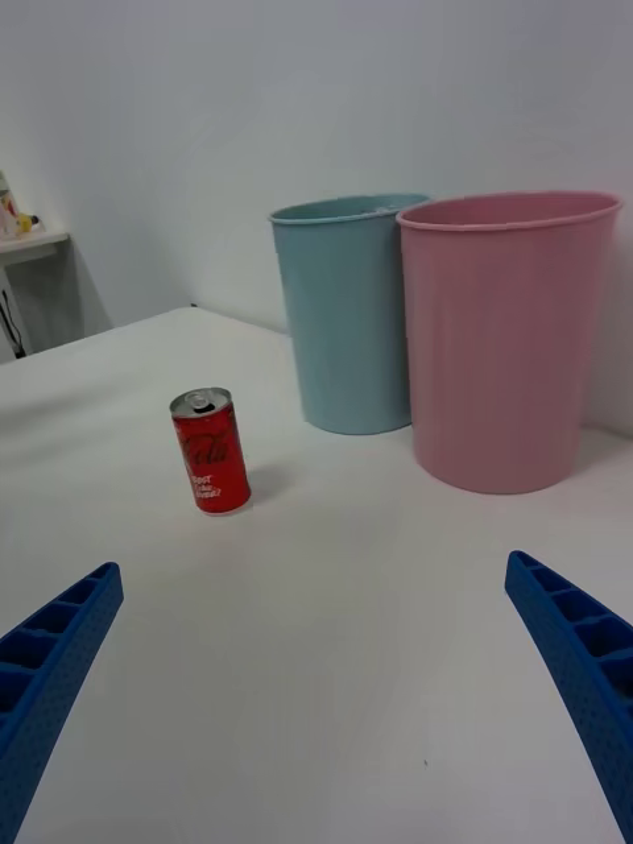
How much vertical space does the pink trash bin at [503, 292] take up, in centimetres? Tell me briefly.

I'd say 22.1 cm.

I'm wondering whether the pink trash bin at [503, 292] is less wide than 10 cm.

No

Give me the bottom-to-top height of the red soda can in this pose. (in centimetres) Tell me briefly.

It stands 10.3 cm high.

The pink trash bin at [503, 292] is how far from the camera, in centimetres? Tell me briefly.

I'd say 35.9 cm.

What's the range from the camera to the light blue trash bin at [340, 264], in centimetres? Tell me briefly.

Estimated at 46.6 cm.

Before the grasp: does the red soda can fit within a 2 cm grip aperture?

No

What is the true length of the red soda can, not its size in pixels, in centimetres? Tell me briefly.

11.0 cm or so.

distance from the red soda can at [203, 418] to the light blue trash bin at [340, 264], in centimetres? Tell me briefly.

They're about 18.6 cm apart.

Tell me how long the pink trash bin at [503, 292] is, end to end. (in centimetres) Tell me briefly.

It comes to about 26.2 cm.

